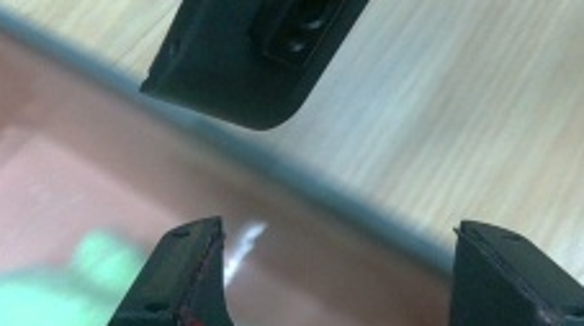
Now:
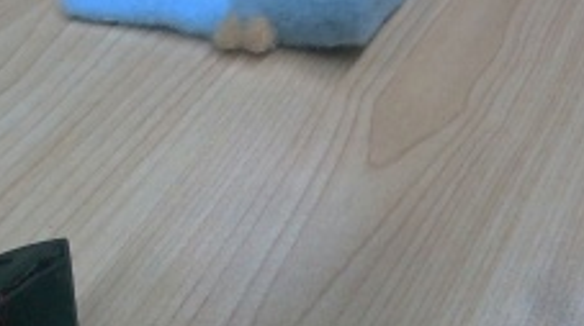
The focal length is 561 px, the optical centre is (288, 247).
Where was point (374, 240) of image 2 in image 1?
out of view
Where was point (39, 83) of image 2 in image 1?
[436, 3]
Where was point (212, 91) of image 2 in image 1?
[559, 6]
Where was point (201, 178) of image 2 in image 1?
[568, 68]
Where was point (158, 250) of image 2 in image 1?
[553, 113]
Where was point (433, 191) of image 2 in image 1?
out of view
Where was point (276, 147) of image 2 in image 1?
out of view
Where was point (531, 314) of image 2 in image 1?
out of view
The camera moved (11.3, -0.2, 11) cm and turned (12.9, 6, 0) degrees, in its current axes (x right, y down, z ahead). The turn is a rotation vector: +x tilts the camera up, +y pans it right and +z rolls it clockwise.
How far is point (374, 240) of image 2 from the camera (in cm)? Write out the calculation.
In image 1: out of view, so can't triangulate
Estimated depth: about 13.1 cm
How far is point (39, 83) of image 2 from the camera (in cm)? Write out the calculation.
In image 1: (436, 3)
Lens distortion: small
With the camera's turn undone = (436, 3) rotated by (-12.9, -6, 0) degrees = (367, 145)
Disparity in x = 367 - 39 = 328 px
Pixels from centre = 367 - 288 = 79 px
Depth = (focal length * move right - pixels from centre * move ahead) / disparity = (561 * 11.3 - 79 * 11) / 328 = (6339.3 - 869) / 328 = 5470.3 / 328 = 16.7 cm
